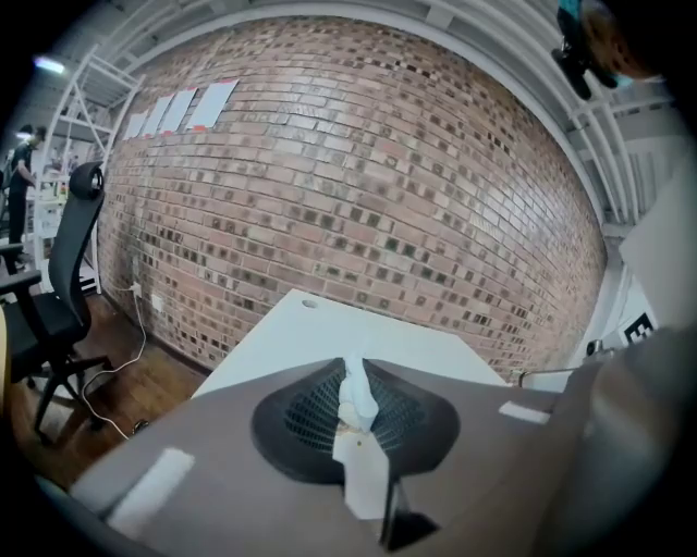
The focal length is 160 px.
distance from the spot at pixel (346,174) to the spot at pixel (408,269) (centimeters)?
approximately 43.7 cm

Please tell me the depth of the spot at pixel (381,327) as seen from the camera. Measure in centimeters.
approximately 55.5 cm

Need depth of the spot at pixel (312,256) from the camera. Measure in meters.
approximately 0.611 m

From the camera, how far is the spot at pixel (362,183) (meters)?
approximately 0.557 m

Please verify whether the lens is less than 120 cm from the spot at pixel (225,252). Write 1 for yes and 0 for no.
1

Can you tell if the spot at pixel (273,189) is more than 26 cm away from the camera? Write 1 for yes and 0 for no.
1

